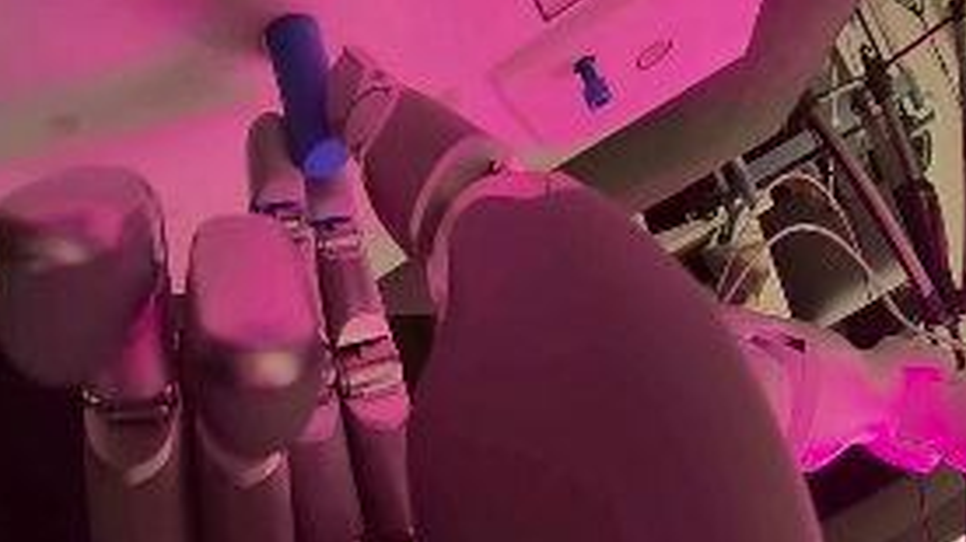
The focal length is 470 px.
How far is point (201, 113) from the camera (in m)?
0.15
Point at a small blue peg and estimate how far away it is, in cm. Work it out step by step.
Position in the image: (302, 85)
Opposite edges: (287, 15), (325, 178)
Size in the image = sqrt((325 - 287)^2 + (178 - 15)^2) = 167 px
True size: about 4.5 cm
Distance = focal length * true size / size in the image = 470 * 4.5 / 167 = 12.7 cm
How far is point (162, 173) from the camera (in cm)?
17.0
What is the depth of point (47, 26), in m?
0.09
